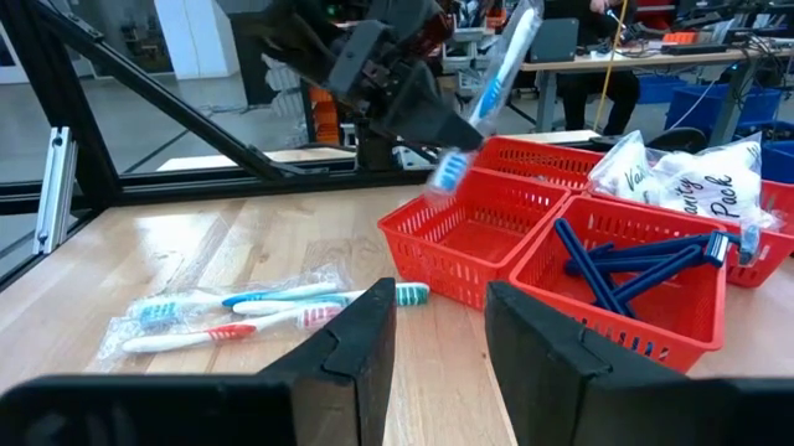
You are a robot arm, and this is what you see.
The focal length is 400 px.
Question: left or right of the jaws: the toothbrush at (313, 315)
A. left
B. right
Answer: A.

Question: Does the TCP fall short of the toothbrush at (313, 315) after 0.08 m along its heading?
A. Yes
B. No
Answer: A.

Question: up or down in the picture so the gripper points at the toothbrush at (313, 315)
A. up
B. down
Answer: B.

